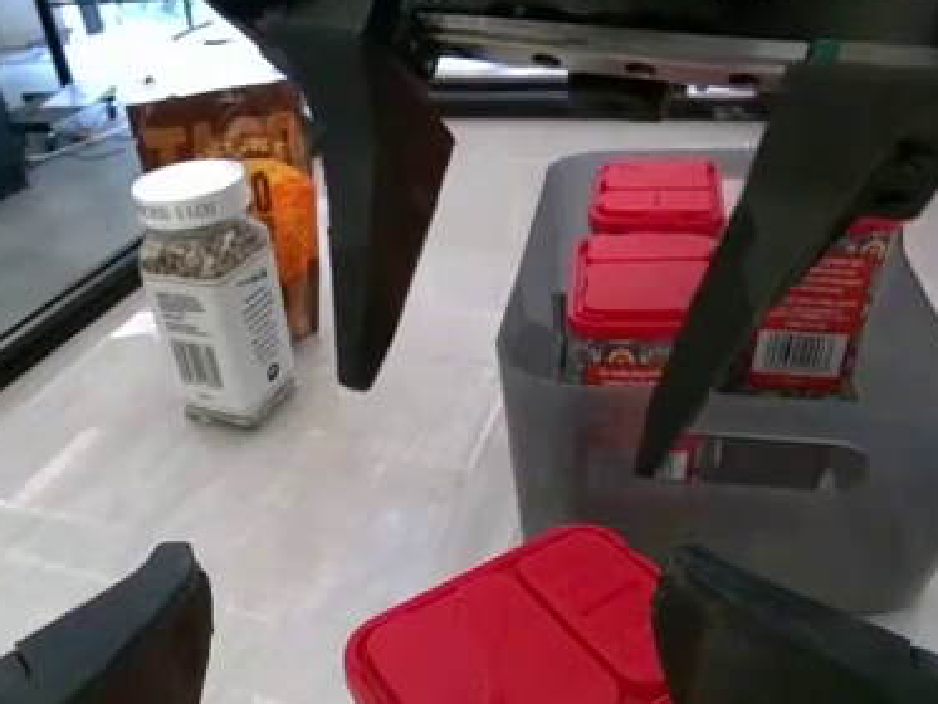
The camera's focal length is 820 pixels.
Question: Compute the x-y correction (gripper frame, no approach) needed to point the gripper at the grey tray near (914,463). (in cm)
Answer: To center the grey tray near (914,463) on the tool axis, the gripper moves 13.6 centimeters to the right and 2.1 centimeters down.

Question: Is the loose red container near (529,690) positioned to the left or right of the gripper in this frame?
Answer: Going by the photo, right.

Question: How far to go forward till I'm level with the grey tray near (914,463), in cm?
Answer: Around 10.1 centimeters forward.

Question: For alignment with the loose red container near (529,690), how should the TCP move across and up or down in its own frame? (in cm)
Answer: Move 1.9 centimeters to the right and 3.1 centimeters down.

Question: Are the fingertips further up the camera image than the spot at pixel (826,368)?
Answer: No.

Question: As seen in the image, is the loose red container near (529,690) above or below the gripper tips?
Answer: The loose red container near (529,690) appears below the gripper tips in the image.

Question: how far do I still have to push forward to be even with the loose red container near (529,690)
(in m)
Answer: 0.019 meters forward.

